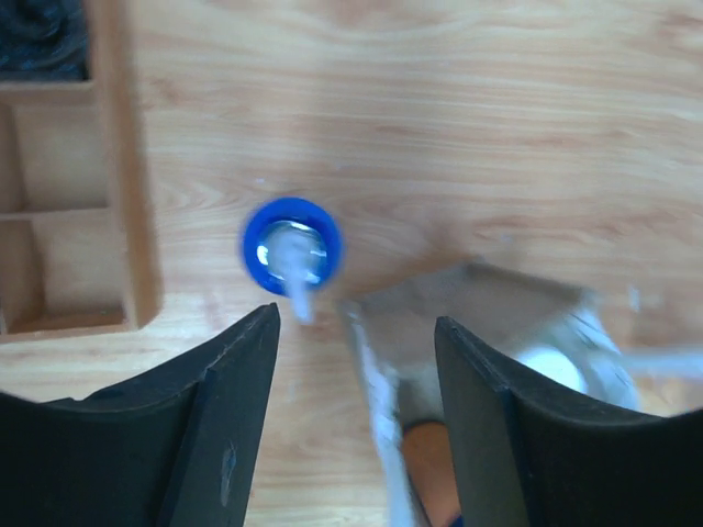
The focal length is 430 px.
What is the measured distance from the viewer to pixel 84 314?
0.344 meters

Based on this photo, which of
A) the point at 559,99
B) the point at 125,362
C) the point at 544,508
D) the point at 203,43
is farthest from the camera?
the point at 559,99

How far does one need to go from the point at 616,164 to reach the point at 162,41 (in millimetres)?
412

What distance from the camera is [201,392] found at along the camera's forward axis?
0.079 meters

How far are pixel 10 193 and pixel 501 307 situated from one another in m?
0.359

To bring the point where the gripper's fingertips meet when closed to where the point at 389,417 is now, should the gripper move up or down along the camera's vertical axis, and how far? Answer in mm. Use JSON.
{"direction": "down", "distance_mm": 66}

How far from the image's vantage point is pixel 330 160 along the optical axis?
14.25 inches

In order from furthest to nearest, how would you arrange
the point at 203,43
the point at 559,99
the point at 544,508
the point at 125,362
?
the point at 559,99 → the point at 125,362 → the point at 203,43 → the point at 544,508

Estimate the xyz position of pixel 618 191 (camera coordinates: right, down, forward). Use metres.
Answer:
(0.250, -0.073, 0.408)

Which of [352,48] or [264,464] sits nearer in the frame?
[352,48]

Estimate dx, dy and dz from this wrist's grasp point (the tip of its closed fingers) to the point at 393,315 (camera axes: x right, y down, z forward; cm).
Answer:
(2.8, 1.8, 17.7)

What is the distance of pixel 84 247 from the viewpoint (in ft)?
1.107

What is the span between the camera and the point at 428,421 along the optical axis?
1.336ft

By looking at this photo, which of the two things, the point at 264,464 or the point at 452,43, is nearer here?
the point at 452,43

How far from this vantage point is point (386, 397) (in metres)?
0.245

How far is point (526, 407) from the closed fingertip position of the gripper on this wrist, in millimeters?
84

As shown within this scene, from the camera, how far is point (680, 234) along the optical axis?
0.425 meters

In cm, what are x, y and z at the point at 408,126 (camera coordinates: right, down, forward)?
(4.3, -12.1, 36.8)

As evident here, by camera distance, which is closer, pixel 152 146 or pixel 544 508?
pixel 544 508

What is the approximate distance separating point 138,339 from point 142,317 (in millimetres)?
46

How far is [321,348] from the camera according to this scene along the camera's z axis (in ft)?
1.255

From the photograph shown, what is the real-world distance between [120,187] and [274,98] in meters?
0.137

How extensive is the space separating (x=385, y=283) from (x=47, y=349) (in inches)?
11.24

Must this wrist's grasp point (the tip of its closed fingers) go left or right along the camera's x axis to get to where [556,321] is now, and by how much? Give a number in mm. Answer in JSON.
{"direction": "right", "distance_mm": 117}

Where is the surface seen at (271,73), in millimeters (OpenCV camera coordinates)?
(-70, -157, 345)

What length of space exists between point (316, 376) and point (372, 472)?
113 mm

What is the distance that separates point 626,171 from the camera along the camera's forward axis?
406 millimetres
